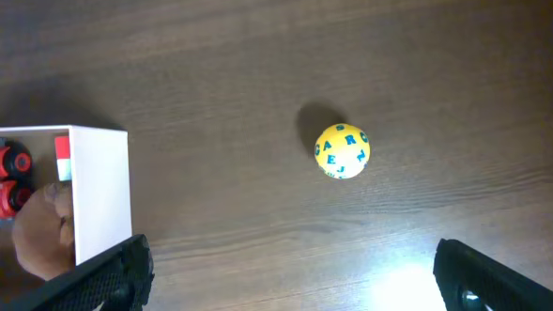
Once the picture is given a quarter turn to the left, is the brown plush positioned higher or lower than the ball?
lower
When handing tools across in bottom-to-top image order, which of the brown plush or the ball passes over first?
the brown plush
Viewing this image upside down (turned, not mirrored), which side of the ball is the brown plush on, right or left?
right
